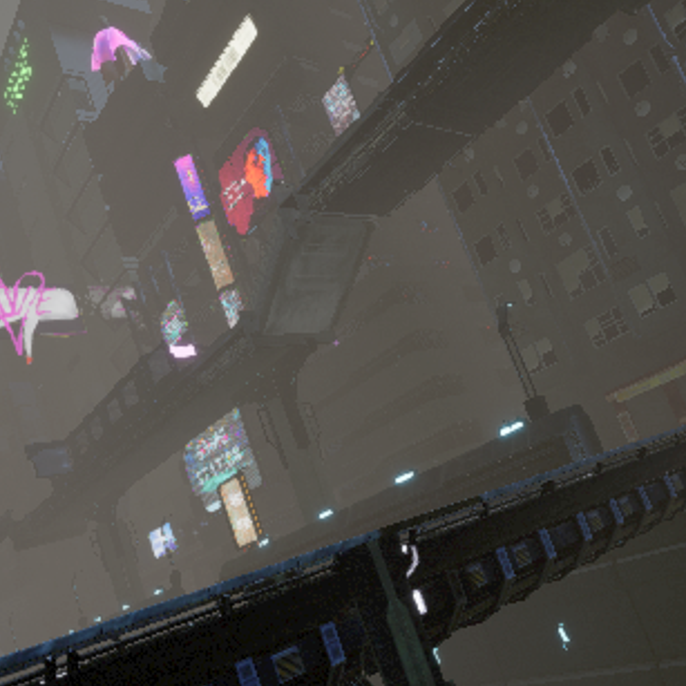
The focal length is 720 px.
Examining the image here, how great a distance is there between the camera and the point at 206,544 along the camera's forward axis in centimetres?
5879

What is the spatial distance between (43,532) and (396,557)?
59.6 metres

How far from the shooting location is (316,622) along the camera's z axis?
9789 mm

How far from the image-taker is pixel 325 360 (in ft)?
152

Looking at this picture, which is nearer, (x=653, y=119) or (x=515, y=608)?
(x=515, y=608)

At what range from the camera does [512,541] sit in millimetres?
13245

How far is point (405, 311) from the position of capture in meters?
42.1

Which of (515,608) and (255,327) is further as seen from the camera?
(255,327)

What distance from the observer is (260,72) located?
2011 inches

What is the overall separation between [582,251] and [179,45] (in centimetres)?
3838

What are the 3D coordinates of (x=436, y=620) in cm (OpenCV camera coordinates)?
(151, 447, 1104)

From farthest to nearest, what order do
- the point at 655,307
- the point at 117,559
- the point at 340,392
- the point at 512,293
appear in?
the point at 117,559 → the point at 340,392 → the point at 512,293 → the point at 655,307

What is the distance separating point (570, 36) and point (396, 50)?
15.2 meters

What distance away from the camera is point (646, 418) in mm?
31523

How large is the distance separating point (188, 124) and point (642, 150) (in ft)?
117

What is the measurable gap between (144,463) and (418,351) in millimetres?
22308

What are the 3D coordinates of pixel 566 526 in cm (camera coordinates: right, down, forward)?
(433, 358, 1345)

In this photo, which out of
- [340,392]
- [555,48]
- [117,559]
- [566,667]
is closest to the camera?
[566,667]

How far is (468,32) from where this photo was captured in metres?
25.0

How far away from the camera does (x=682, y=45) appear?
28659mm

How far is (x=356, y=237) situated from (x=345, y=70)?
13331 millimetres

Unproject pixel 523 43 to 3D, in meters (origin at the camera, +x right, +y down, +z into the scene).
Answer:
(6.23, -10.12, 25.56)
